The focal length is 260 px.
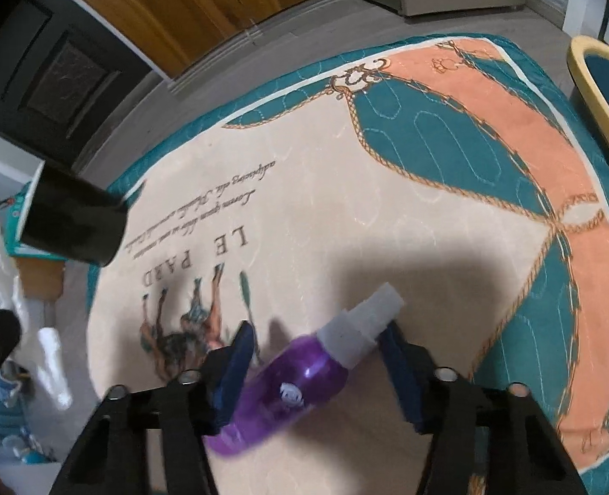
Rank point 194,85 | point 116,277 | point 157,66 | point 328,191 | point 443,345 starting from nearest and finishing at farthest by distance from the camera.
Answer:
point 443,345
point 328,191
point 116,277
point 157,66
point 194,85

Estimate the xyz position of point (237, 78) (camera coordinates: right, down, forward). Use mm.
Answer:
(-192, -476, 615)

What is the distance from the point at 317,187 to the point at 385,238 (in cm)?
5.1

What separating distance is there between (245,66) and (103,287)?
69.9cm

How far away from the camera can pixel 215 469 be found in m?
0.13

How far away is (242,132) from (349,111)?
0.08m

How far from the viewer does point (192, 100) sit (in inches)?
26.36

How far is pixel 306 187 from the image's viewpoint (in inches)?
6.22

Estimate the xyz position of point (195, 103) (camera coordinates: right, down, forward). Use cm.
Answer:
(-33.1, -43.5, 65.8)

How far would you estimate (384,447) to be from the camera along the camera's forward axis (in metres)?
0.10

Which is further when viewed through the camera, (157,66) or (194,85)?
(194,85)

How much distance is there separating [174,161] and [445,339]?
0.813 ft

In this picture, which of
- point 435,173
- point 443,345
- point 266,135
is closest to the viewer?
point 443,345

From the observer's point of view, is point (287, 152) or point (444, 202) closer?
point (444, 202)

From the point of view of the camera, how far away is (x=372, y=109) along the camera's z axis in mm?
155

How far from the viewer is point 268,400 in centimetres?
9.8

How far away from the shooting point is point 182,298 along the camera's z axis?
0.17m

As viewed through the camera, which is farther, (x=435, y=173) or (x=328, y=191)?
(x=328, y=191)

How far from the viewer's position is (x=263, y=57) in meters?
0.61

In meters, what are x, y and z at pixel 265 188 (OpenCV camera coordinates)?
(-0.026, -0.039, 0.169)

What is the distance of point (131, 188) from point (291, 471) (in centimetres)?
29.3

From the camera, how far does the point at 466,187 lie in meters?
0.12

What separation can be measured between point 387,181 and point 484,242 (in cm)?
6.3
